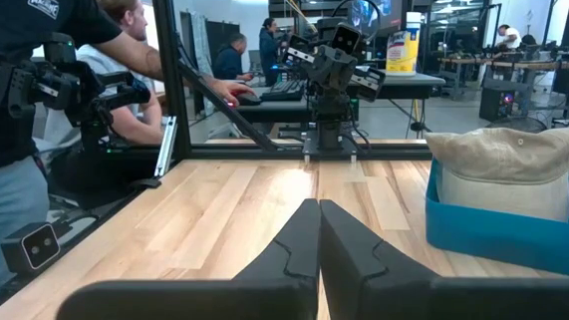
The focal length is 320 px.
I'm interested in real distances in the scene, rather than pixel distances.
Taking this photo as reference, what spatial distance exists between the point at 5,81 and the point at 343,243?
77.9cm

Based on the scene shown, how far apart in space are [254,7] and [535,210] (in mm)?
5073

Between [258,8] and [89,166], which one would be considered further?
[258,8]

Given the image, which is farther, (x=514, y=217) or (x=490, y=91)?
(x=490, y=91)

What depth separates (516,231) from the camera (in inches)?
14.18

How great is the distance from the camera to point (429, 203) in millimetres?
399

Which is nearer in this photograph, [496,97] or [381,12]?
[381,12]

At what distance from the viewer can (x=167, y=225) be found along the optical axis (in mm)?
500

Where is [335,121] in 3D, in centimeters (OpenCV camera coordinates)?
(11.9, -9.1, 75.0)

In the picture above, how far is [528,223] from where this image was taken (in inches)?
13.80

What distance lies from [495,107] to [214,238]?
519.1cm

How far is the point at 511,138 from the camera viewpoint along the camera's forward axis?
0.45m

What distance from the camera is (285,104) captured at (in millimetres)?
1162

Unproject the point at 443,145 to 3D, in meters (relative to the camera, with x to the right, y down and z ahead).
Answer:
(0.243, -0.023, 0.483)

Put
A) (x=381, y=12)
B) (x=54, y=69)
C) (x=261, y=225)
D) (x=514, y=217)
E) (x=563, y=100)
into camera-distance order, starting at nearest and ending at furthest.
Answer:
(x=514, y=217) < (x=261, y=225) < (x=54, y=69) < (x=381, y=12) < (x=563, y=100)

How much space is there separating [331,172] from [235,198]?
21.6cm

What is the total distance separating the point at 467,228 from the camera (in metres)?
0.38

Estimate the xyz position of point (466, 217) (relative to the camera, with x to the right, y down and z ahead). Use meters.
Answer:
(0.218, 0.069, 0.379)

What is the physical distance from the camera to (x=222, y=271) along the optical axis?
39.1cm

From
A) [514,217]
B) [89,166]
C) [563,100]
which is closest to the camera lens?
[514,217]

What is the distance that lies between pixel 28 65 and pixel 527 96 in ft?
17.39

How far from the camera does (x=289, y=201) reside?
562 mm

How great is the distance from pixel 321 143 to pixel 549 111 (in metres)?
4.80
